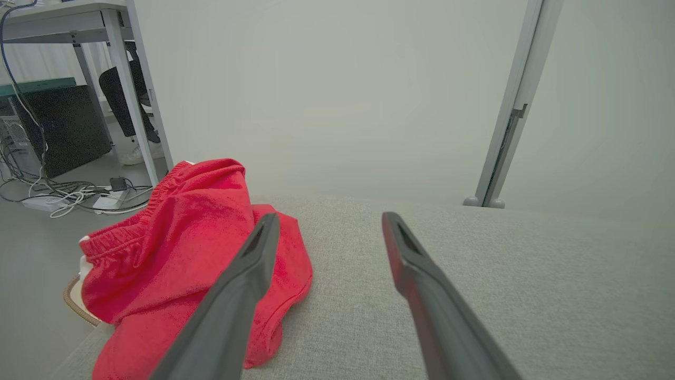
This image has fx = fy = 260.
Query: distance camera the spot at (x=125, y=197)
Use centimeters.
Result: In this image, the depth of the spot at (x=125, y=197) is roughly 123.2 centimeters.
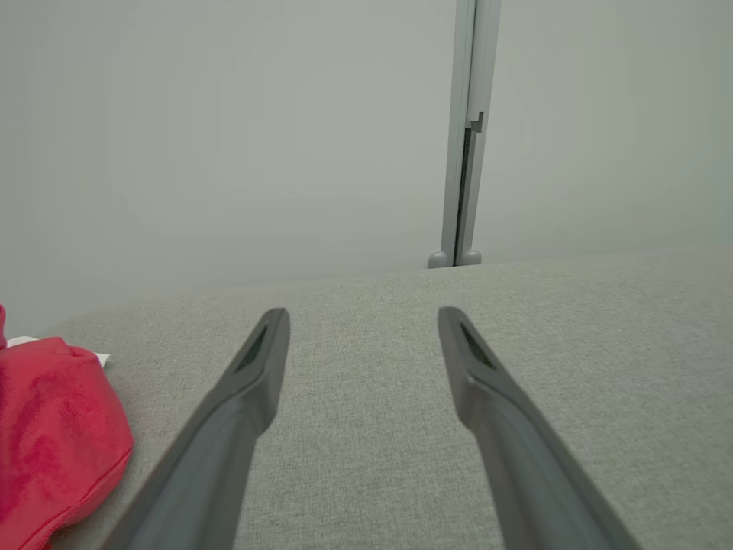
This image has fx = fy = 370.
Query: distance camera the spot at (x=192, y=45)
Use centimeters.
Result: In this image, the depth of the spot at (x=192, y=45) is roughly 57.7 centimeters.
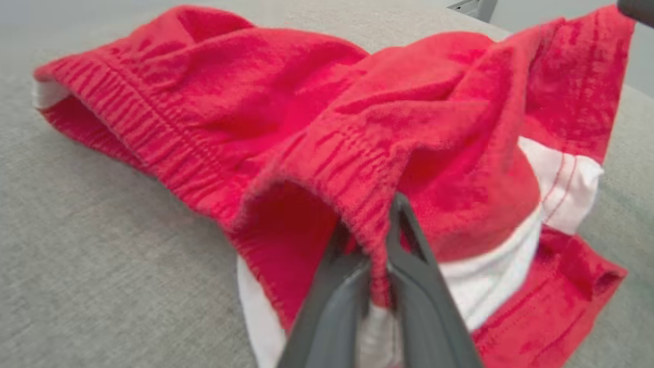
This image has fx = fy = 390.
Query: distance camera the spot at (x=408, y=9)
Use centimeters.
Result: In this image, the depth of the spot at (x=408, y=9) is roughly 46.3 centimeters.
